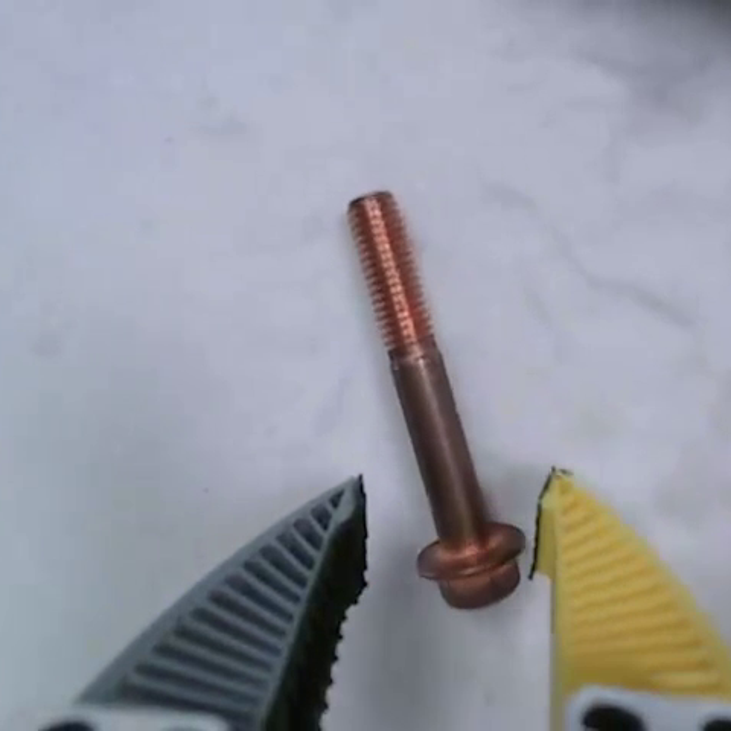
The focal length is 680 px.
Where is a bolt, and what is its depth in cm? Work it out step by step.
Pixel: (425, 405)
Opposite edges: (405, 225), (482, 607)
Size in the image = √((482 − 405)² + (607 − 225)²) = 390 px
Actual size ≈ 7.2 cm
Distance from the camera = focal length × actual size / size in the image = 680 × 7.2 / 390 = 12.6 cm
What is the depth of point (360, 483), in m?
0.126
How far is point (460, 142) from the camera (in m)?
0.125
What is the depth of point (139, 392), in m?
0.148
